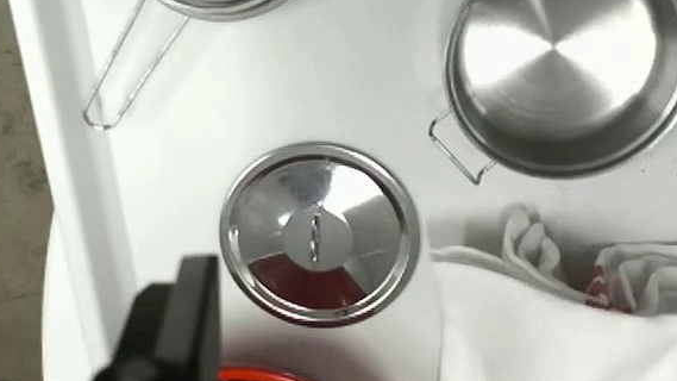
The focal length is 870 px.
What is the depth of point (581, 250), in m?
0.417
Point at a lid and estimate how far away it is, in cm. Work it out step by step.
Position in the image: (317, 223)
Edge pixels: (220, 235), (418, 235)
Apparent size = 418 - 220 = 198 px
Physical size ≈ 9.9 cm
Distance from the camera = focal length * physical size / apparent size = 870 * 9.9 / 198 = 43.5 cm
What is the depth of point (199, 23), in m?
0.418
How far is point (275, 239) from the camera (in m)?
0.437
